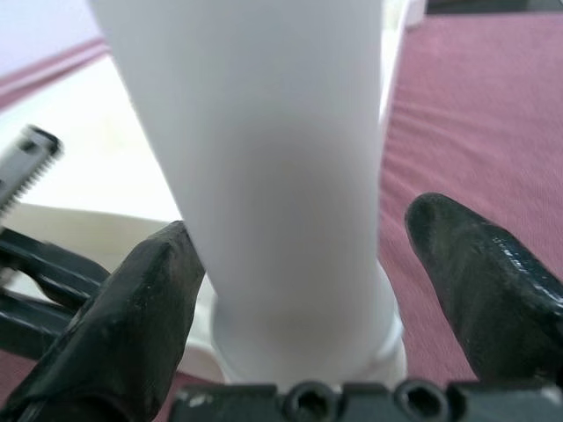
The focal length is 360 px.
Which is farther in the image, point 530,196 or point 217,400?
point 530,196

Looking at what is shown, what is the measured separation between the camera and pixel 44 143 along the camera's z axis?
0.419 feet

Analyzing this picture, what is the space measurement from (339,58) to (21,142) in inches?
4.73

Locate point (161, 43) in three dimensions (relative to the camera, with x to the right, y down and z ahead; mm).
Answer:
(-21, -28, 60)

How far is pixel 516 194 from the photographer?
0.232m

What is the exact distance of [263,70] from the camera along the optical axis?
6.0 centimetres

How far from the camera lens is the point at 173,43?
0.059 meters

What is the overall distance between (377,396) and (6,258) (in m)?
0.136

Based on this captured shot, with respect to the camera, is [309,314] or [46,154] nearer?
[309,314]

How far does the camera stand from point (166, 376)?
0.231 ft

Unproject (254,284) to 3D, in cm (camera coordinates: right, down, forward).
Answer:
(-0.6, 1.6, 7.5)

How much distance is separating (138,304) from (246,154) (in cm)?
3.3

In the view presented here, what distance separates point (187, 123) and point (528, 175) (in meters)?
0.261

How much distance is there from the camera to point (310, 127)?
6.5cm

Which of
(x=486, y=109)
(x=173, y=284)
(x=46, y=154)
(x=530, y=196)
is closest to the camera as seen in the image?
(x=173, y=284)

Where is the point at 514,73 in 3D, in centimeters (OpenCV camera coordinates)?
(23.9, -13.8, 36.6)

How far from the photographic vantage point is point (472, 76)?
0.373m

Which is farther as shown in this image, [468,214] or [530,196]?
[530,196]

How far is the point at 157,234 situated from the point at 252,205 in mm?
28

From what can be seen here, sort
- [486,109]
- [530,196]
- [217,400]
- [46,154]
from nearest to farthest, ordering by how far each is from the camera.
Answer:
[217,400] → [46,154] → [530,196] → [486,109]

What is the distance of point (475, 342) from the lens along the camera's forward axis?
2.81 inches

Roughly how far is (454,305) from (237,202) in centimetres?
5.3

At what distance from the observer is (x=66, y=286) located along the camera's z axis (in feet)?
0.418
